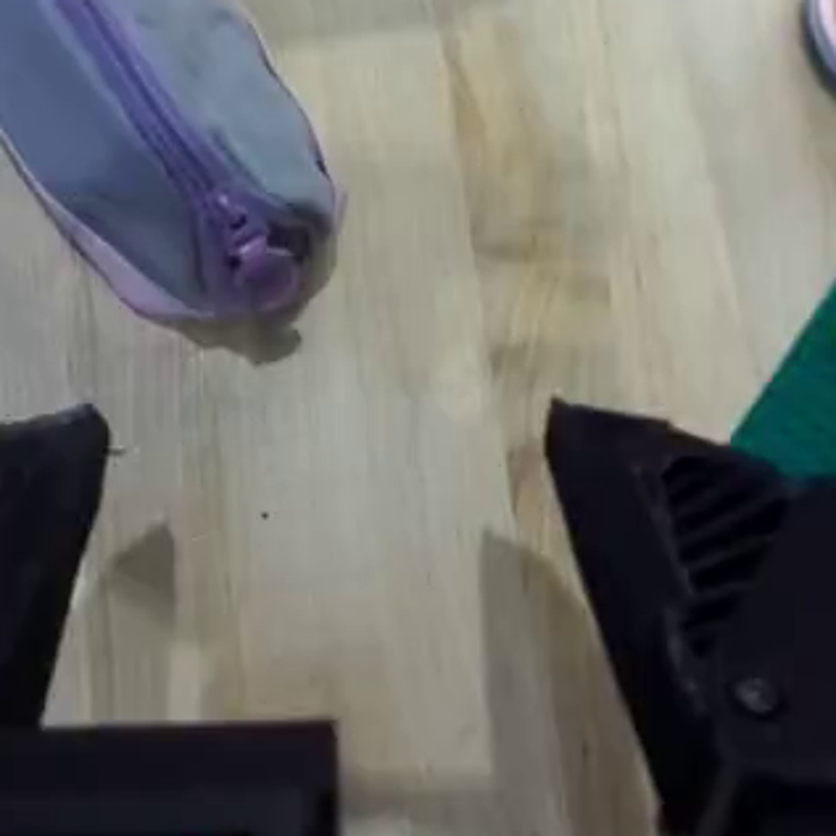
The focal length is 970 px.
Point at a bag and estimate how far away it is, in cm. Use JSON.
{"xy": [135, 98], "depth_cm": 24.0}
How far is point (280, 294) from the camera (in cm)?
28.2
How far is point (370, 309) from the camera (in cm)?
32.6
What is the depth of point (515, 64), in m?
0.353
